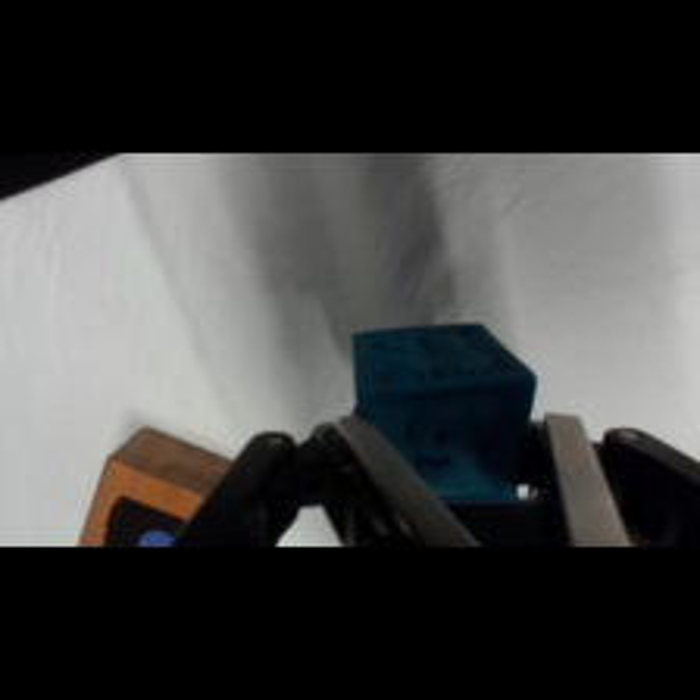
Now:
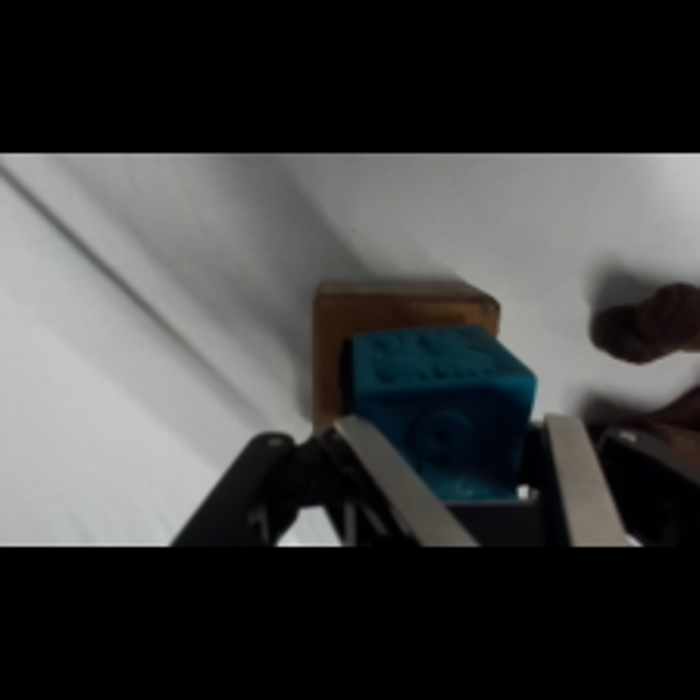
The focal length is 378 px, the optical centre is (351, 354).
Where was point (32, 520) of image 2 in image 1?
out of view
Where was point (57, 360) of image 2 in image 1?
out of view
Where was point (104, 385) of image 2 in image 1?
out of view
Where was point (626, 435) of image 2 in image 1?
on the gripper
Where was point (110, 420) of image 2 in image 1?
out of view
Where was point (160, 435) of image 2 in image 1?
out of view
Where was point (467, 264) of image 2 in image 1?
hidden
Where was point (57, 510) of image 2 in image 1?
out of view
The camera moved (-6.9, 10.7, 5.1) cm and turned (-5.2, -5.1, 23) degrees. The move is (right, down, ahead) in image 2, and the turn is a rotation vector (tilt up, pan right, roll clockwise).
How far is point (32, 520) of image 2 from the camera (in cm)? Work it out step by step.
Same point in image 1: out of view, so can't triangulate
Estimated depth ≈ 24.7 cm
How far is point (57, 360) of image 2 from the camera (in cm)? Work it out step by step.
Same point in image 1: out of view, so can't triangulate
Estimated depth ≈ 21.3 cm
